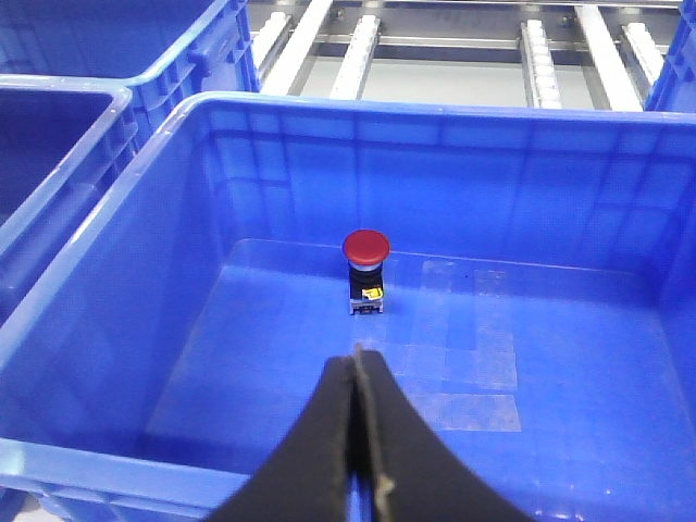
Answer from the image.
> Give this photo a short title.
Lone Item in a Blue Bin
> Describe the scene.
A blue plastic bin holds a single small item with a red top and a dark body, standing near the back wall. A dark, blurry gripper reaches in from the bottom of the view. Other blue bins and pale metal rails are visible around it.
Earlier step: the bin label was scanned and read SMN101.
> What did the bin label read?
SMN101
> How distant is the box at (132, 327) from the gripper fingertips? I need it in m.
0.299m
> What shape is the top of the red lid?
Round
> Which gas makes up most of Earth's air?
Nitrogen
